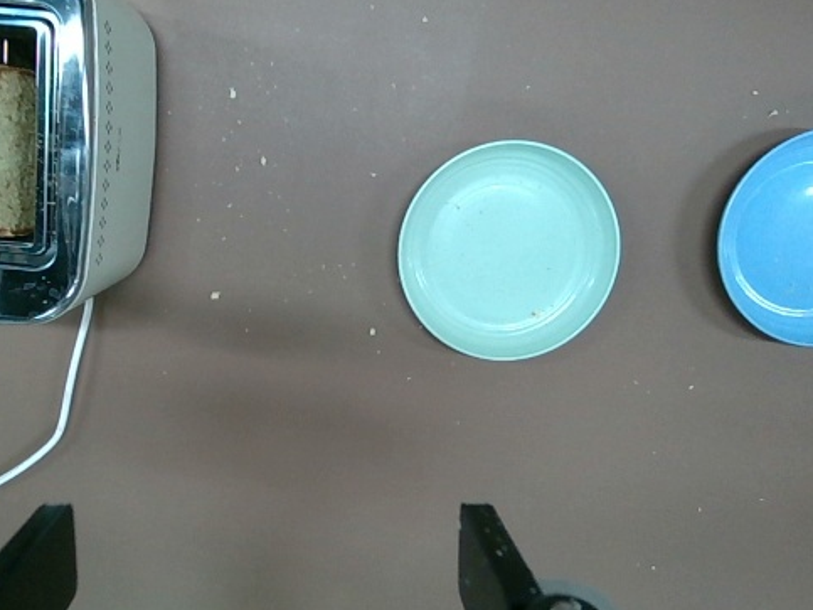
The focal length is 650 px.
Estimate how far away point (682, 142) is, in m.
0.582
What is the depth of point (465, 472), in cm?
63.7
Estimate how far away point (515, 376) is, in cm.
62.0
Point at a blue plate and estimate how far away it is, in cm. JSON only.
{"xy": [781, 228], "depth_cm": 58.0}
